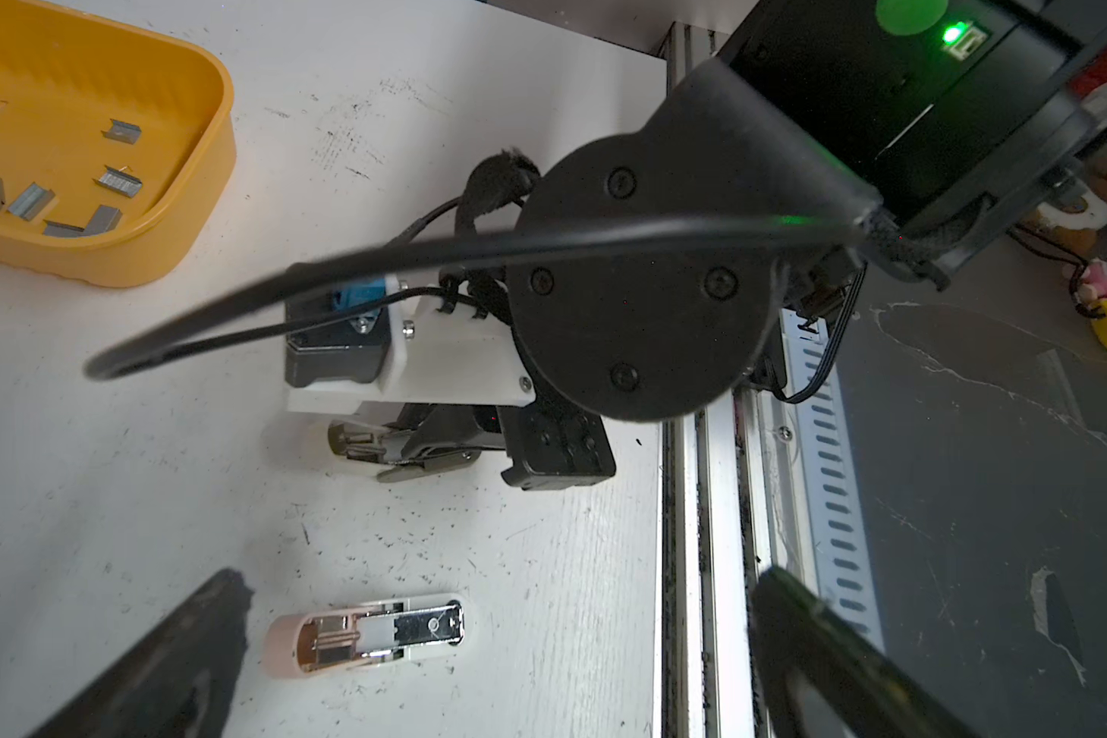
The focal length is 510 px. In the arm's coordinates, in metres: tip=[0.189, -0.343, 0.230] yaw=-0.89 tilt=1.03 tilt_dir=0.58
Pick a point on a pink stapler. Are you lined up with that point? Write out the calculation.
Pink stapler: pixel (369, 642)
Going straight down, the gripper lands at: (431, 622)
Gap right in the image ≈ -0.030 m
Gap up in the image ≈ -0.008 m
Image right, in the arm's axes = (cos(yaw), sin(yaw)) = (cos(-0.89), sin(-0.89)) = (0.629, -0.777)
Image up, in the arm's axes = (-sin(yaw), cos(yaw)) = (0.777, 0.629)
Move = gap right × image right + gap up × image up = -0.030 × (0.629, -0.777) + (-0.008) × (0.777, 0.629) = (-0.025, 0.018) m
Goal = tip + move = (0.189, -0.343) + (-0.025, 0.018) = (0.164, -0.325) m
Length of the move = √((-0.025)² + 0.018²) = 0.031 m
Lined up (within 0.02 m)? 0.031 ≥ 0.02, so no
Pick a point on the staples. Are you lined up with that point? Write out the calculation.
Staples: pixel (118, 180)
Going straight down, the gripper lands at: (431, 622)
Gap right in the image ≈ -0.231 m
Gap up in the image ≈ 0.250 m
Image right, in the arm's axes = (cos(yaw), sin(yaw)) = (cos(-0.89), sin(-0.89)) = (0.629, -0.777)
Image up, in the arm's axes = (-sin(yaw), cos(yaw)) = (0.777, 0.629)
Move = gap right × image right + gap up × image up = -0.231 × (0.629, -0.777) + 0.250 × (0.777, 0.629) = (0.049, 0.337) m
Goal = tip + move = (0.189, -0.343) + (0.049, 0.337) = (0.238, -0.006) m
Length of the move = √(0.049² + 0.337²) = 0.341 m
Lined up (within 0.02 m)? 0.341 ≥ 0.02, so no
